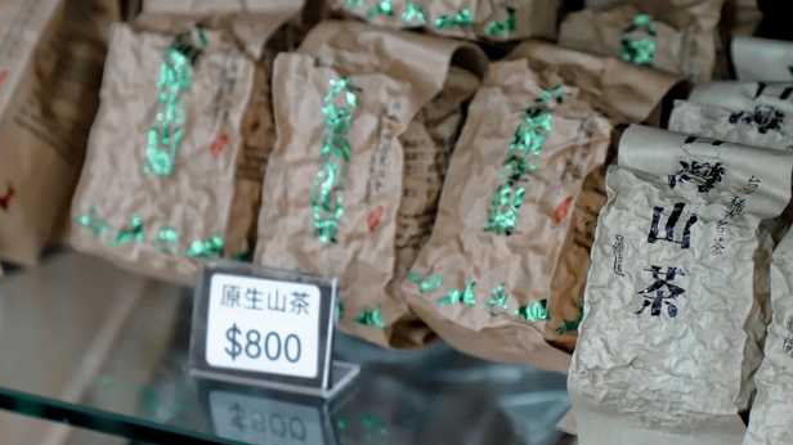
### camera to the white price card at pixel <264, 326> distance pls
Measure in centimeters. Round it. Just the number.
74

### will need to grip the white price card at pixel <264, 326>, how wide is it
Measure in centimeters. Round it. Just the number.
6

